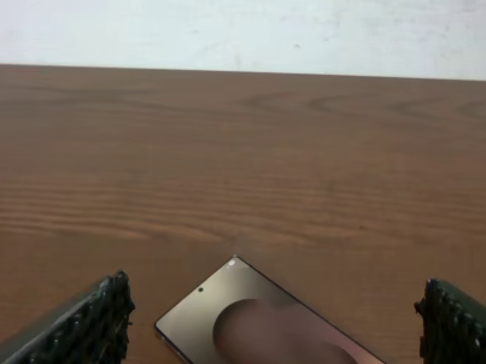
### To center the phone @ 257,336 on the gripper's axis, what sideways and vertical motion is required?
Left 1.7 centimetres, then down 13.4 centimetres

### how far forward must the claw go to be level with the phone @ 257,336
10.1 centimetres

